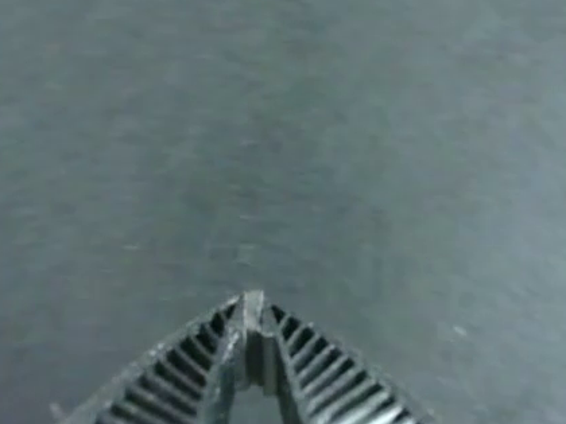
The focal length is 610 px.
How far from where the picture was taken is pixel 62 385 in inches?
5.85

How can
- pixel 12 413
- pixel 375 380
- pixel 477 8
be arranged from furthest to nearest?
pixel 477 8 > pixel 12 413 > pixel 375 380

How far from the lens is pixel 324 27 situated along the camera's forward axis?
0.616 feet

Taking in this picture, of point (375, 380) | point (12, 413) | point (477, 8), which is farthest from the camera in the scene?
point (477, 8)

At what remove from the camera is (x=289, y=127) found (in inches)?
6.94

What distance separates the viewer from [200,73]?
0.178m

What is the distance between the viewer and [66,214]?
161 mm

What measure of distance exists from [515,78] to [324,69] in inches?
2.40

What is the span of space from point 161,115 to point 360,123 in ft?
0.187

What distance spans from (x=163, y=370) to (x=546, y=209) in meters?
0.126

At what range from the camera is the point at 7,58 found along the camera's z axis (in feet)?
0.566

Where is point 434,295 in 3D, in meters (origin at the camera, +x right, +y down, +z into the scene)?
(0.042, 0.023, 0.166)

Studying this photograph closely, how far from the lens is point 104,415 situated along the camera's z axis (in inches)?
3.52

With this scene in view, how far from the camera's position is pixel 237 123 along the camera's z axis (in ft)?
0.573

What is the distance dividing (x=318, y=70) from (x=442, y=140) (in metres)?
0.042

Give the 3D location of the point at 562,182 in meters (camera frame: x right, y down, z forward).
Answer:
(0.084, -0.009, 0.181)

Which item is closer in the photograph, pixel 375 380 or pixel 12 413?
pixel 375 380

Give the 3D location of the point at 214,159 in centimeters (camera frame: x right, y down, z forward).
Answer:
(-1.9, -1.4, 17.1)

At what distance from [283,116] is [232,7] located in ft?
0.125

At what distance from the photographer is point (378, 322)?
16.2cm

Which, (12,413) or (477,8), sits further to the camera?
(477,8)

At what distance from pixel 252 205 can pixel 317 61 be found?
5.0 cm
